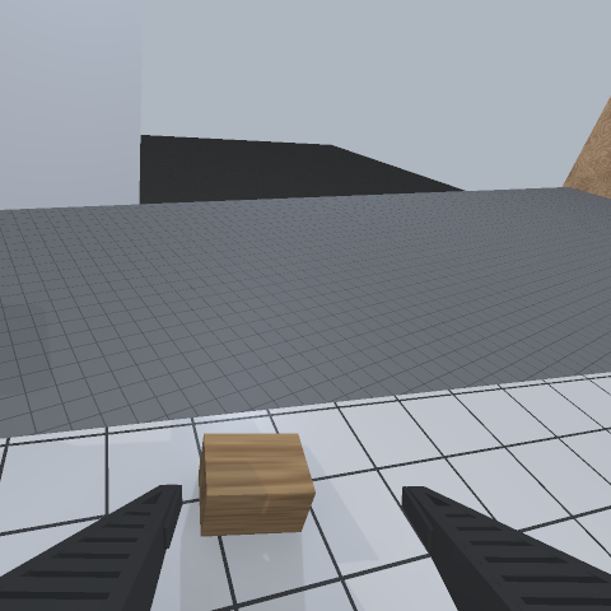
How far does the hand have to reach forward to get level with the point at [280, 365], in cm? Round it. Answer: 10cm
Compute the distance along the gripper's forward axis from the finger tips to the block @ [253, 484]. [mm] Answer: 7mm
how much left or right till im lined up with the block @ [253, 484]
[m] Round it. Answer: left 0.01m
